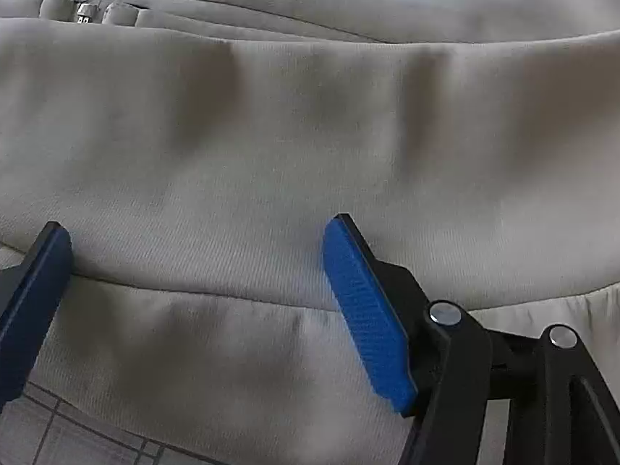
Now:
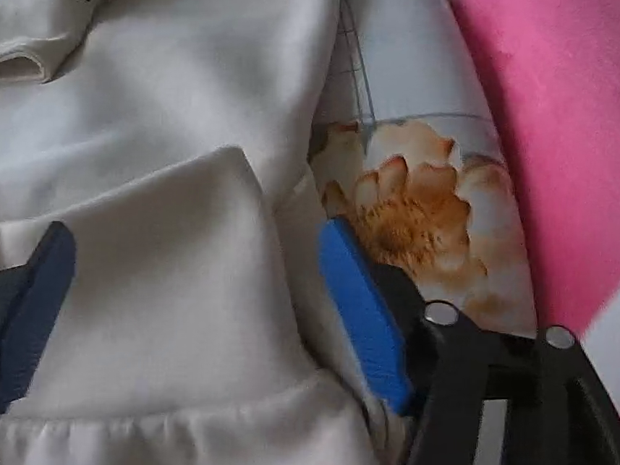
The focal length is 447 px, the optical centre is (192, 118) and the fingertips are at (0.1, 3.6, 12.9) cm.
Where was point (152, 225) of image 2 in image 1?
[604, 82]
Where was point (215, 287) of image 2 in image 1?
out of view
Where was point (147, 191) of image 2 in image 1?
[608, 47]
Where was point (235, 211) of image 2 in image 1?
out of view
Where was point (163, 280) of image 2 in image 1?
[606, 139]
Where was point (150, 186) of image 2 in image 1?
[608, 43]
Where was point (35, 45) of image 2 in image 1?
out of view
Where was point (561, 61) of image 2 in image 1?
out of view
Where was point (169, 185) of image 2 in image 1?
out of view
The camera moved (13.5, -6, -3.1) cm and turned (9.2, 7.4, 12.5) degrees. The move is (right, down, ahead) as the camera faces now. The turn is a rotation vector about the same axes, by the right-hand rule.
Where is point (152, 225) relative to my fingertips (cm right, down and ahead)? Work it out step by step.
Match in image 1: (604, 82)
Lens distortion: too large to triangulate
Estimated depth ≈ 15.4 cm
Right of the camera = (x − centre x) × depth / focal length = (152 − 192) × 15.4 / 447 = -1.4 cm
Down from the camera = (y − centre y) × depth / focal length = (225 − 118) × 15.4 / 447 = 3.7 cm
From the fingertips = (right, down, depth) − fingertips = (-1.4, 3.7, 15.4) − (0.1, 3.6, 12.9) = (-1.5, 0.1, 2.5) cm
Between the fingers? no
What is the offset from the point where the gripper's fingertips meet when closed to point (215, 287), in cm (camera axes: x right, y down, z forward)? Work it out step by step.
Match in image 1: out of view, so can't triangulate
Estimated depth ≈ 14.2 cm
Right of the camera ≈ 0.8 cm
Down from the camera ≈ 5.7 cm
From the fingertips = (right, down, depth) − fingertips = (0.8, 5.7, 14.2) − (0.1, 3.6, 12.9) = (0.7, 2.1, 1.3) cm
Between the fingers? no
